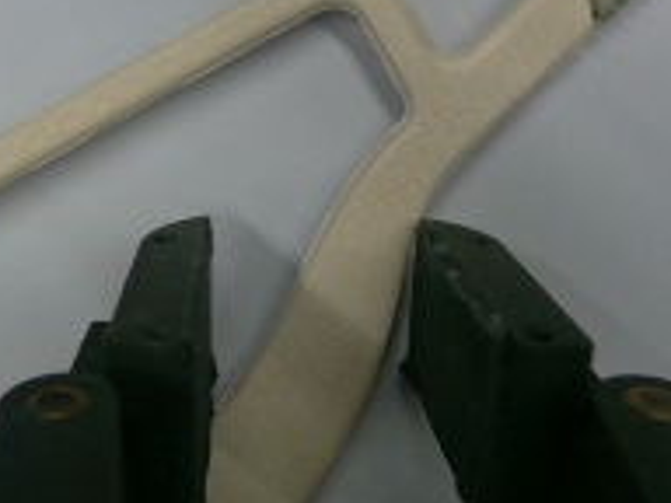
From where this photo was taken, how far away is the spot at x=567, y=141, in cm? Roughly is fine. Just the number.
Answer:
11
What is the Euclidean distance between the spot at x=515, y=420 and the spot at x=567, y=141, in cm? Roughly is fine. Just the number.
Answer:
6
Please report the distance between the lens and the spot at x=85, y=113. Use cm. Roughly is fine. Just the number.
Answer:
11
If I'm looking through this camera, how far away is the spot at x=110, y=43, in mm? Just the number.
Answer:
109
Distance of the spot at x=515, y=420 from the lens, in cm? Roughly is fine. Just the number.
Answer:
7
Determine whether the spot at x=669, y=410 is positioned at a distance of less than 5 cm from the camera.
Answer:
Nope.
